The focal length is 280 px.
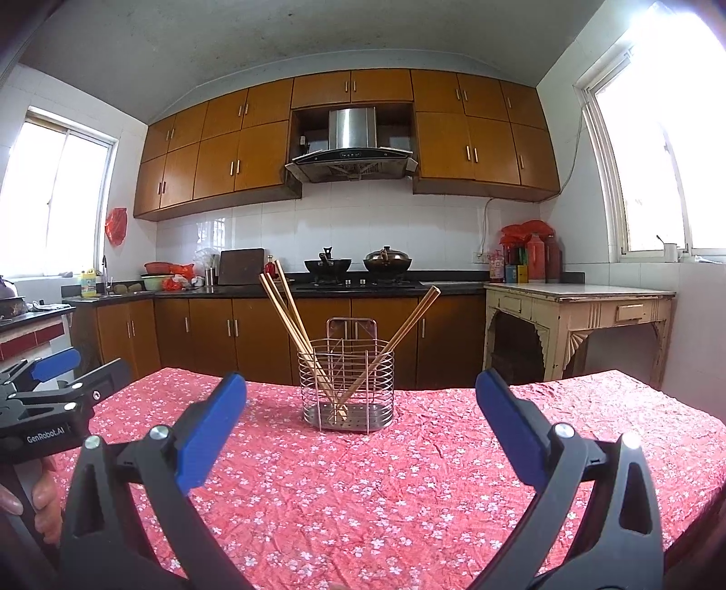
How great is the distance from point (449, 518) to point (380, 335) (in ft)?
4.443

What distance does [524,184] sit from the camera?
1602mm

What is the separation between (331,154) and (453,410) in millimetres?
1642

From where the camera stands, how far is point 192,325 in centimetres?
164.4

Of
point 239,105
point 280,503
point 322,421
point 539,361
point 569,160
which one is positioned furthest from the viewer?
point 239,105

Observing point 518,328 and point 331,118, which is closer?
point 518,328

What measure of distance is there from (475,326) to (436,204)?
3.340 ft

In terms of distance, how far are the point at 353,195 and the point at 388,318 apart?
1.057 metres

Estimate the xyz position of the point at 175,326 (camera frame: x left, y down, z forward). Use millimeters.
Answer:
(1325, 216, 1660)

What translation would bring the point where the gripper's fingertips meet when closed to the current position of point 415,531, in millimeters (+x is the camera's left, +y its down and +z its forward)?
(-50, 189, 65)

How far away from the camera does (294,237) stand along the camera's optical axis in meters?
2.115

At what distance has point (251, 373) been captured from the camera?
1.642 metres

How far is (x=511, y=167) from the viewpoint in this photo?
5.242ft

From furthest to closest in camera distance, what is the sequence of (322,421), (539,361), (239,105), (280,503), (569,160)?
(239,105) → (569,160) → (539,361) → (322,421) → (280,503)

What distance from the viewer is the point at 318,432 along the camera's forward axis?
390 millimetres

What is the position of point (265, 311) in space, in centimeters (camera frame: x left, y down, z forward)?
(57.3, 8.8, 159.2)

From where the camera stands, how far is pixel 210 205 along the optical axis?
1.979 metres

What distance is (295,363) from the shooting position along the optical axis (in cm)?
161.2

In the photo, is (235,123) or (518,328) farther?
(235,123)

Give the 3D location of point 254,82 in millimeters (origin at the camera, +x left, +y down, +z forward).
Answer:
(893, -1774, 1688)

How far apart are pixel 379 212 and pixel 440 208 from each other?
476 millimetres

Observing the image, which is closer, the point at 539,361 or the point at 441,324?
the point at 539,361

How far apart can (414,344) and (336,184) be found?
1356 millimetres

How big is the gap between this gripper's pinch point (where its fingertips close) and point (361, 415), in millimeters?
340

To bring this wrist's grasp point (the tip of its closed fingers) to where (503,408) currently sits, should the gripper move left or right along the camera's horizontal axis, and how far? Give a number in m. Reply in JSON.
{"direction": "right", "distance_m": 0.051}

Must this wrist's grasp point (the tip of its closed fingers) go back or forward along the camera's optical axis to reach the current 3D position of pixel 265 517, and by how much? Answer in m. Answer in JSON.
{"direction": "forward", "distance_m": 0.076}

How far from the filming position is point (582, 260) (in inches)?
56.12
